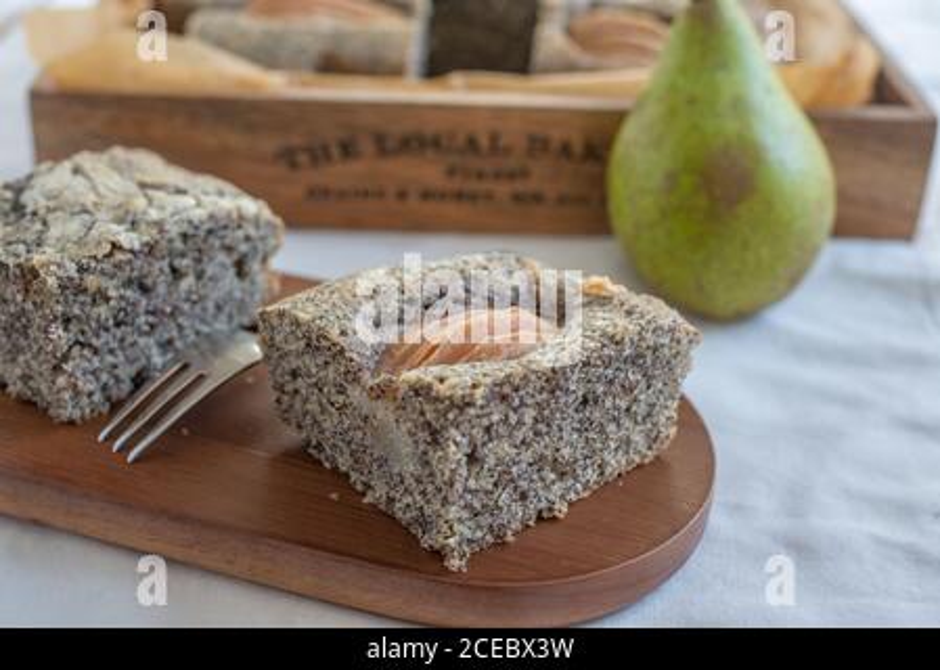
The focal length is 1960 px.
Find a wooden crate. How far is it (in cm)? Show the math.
Pixel: (459, 153)
Opposite edges: (38, 135), (924, 172)
Apparent span = sqrt((924 - 38)^2 + (172 - 135)^2) = 887 px
Physical span ≈ 24.4 cm
Distance = focal length * physical span / apparent span = 1960 * 24.4 / 887 = 53.9 cm
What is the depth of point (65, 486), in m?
0.410
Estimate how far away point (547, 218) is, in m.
0.553
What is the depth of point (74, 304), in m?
0.426
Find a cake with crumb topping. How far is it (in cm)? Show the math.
Pixel: (478, 396)
Opposite edges: (273, 384), (679, 392)
Apparent span = sqrt((679 - 273)^2 + (392 - 384)^2) = 406 px
Physical span ≈ 8.5 cm
Distance = focal length * physical span / apparent span = 1960 * 8.5 / 406 = 41.0 cm
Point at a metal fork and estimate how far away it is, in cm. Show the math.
Pixel: (181, 390)
Opposite edges: (99, 440), (252, 333)
Apparent span = sqrt((252 - 99)^2 + (440 - 333)^2) = 187 px
Physical span ≈ 4.2 cm
Distance = focal length * physical span / apparent span = 1960 * 4.2 / 187 = 44.0 cm
